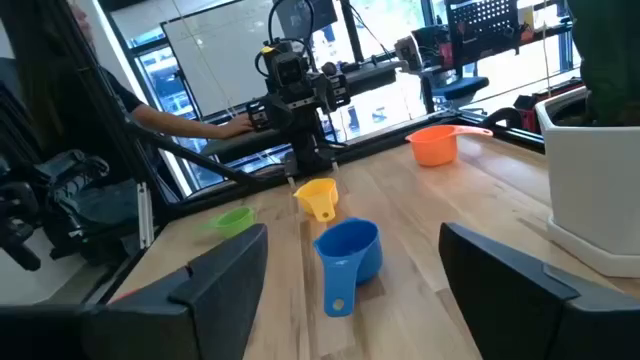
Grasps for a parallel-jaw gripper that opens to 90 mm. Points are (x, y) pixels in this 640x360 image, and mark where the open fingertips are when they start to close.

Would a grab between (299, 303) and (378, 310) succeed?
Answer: No

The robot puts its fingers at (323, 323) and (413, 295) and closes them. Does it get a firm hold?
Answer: No

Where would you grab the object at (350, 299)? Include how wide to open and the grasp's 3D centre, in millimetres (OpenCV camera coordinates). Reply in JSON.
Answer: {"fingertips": [[317, 283], [395, 258]], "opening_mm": 90, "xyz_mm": [33, 99, 359]}

